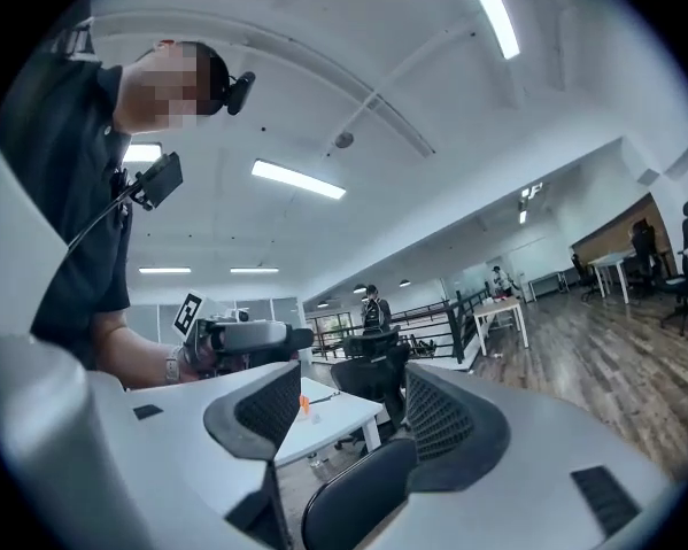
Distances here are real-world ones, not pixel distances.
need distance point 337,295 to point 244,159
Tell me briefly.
Roughly 4.40 m in a straight line.
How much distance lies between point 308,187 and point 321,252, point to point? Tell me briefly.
Somewhere around 2.92 m.
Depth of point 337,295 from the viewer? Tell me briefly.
5.58 m from the camera.
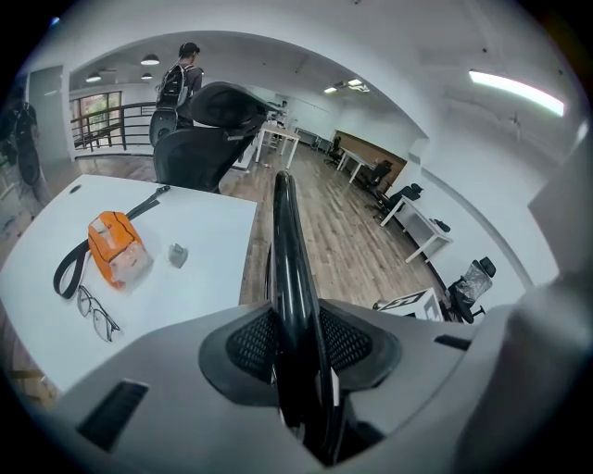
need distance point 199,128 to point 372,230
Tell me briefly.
Roughly 2.64 m in a straight line.
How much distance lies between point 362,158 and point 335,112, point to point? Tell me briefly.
Somewhere around 2.73 m.
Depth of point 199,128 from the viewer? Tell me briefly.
0.30 m from the camera.
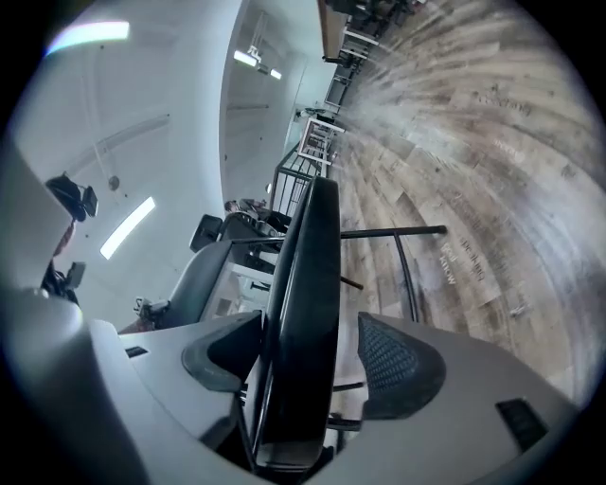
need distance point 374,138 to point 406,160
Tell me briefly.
Roughly 0.61 m in a straight line.
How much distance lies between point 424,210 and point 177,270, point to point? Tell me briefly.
Somewhere around 5.71 m.
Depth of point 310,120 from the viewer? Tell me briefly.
2.20 m from the camera.
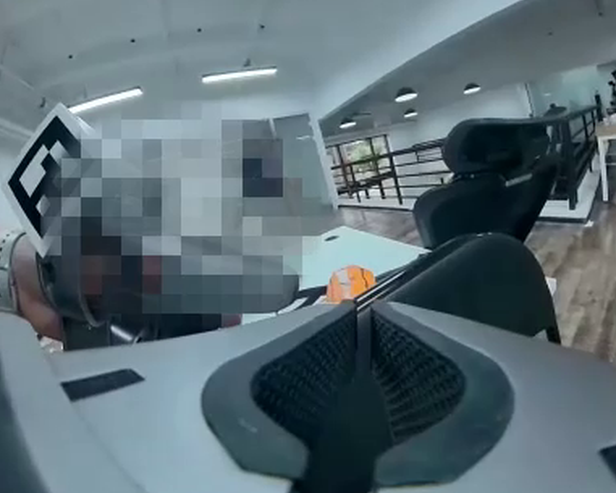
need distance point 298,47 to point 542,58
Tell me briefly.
Roughly 5.67 m in a straight line.
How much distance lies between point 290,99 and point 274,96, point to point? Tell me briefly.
Somewhere around 0.33 m.
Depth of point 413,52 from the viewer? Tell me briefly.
2.14 m from the camera.
